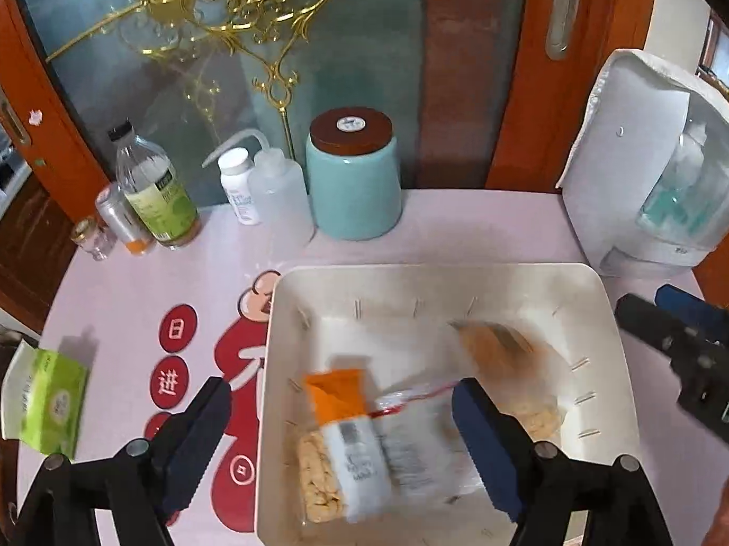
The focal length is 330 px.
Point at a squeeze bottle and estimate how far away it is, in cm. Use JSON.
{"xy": [277, 187], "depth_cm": 31.9}
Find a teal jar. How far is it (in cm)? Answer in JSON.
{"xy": [354, 187], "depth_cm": 32.2}
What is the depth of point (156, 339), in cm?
35.1
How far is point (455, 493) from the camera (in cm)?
23.1
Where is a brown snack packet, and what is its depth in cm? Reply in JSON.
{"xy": [500, 351], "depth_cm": 26.2}
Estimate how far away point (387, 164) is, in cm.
31.1
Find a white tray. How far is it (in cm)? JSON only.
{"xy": [436, 271], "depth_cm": 27.2}
